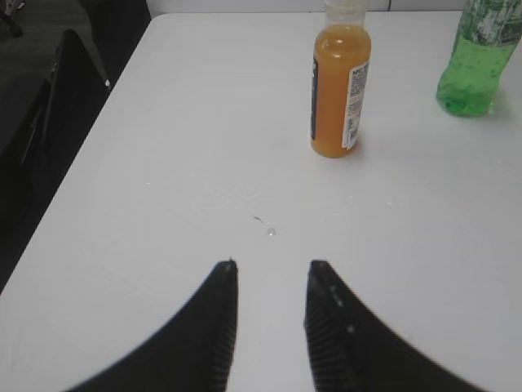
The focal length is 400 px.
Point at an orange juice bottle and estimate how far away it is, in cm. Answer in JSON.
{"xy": [339, 89], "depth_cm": 37.0}
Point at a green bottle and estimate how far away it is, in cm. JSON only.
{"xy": [478, 56], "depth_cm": 41.3}
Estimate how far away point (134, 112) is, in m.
0.527
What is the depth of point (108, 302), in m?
0.365
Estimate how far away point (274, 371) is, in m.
0.318
